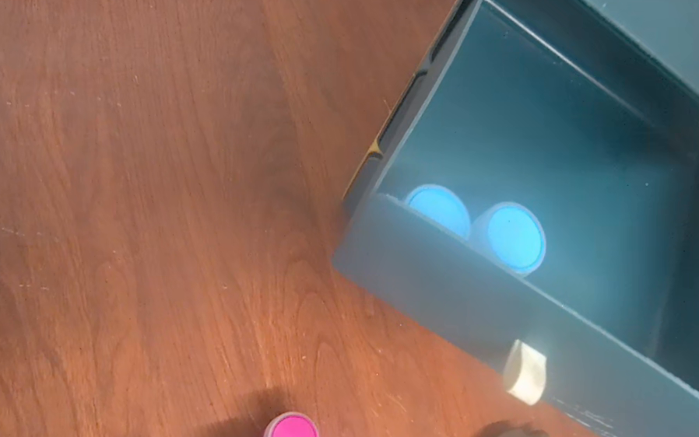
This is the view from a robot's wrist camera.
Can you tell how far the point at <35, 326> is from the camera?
12.5 inches.
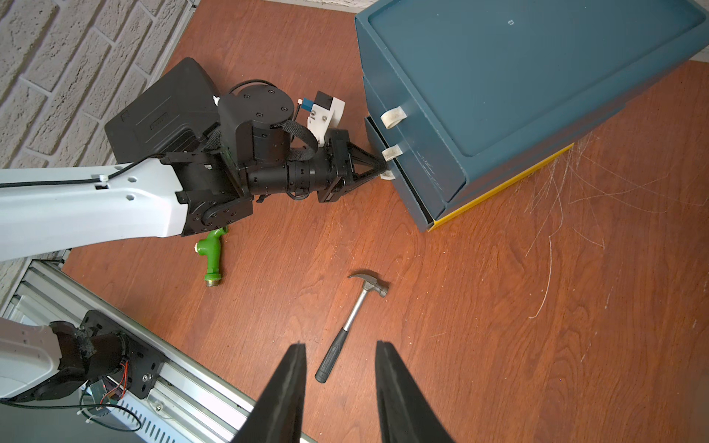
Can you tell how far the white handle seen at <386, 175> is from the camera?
14.9 inches.
